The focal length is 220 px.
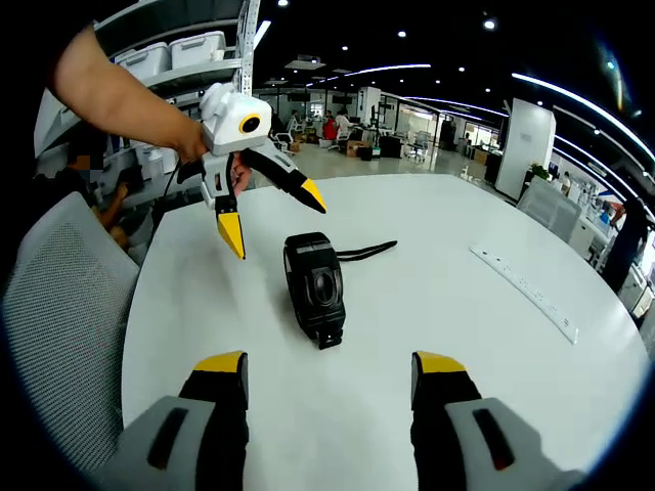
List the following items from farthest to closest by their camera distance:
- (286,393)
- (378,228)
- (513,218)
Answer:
(513,218) → (378,228) → (286,393)

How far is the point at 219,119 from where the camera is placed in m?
0.177

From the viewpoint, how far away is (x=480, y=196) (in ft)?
2.210

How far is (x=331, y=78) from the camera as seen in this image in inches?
183.34

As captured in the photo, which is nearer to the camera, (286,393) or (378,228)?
(286,393)

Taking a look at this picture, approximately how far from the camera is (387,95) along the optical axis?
4.752 m

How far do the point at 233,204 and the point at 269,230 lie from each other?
16.2 centimetres

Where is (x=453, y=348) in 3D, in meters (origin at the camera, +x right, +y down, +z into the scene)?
(0.136, 0.104, 0.194)

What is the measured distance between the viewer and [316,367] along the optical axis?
0.591 feet

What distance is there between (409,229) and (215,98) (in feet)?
1.257

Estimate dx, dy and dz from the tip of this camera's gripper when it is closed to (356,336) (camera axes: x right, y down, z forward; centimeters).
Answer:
(2.3, 2.3, 8.6)

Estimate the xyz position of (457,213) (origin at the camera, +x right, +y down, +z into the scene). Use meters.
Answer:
(0.338, -0.108, 0.496)

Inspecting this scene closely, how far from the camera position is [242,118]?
0.599ft

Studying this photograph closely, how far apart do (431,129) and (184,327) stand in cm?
658.7

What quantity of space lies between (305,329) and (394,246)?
0.215 meters

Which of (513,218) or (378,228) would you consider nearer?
(378,228)

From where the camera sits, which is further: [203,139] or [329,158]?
[329,158]

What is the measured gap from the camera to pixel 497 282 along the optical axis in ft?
0.921

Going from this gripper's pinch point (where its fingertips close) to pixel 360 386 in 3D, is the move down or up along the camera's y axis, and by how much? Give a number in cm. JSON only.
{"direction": "down", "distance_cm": 5.6}

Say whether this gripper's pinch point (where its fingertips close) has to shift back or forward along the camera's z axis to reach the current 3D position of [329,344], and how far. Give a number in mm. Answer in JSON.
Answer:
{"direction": "forward", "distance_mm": 70}

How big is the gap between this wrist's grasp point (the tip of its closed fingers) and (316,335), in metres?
0.078

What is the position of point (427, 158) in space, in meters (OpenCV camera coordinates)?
(2.318, -2.293, 4.450)

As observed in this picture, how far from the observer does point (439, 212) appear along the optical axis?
1.603ft

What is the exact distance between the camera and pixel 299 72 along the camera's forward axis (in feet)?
14.424

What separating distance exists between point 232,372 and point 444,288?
0.916 ft

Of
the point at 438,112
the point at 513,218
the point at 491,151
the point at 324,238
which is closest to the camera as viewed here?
the point at 324,238

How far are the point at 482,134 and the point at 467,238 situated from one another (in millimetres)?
6423
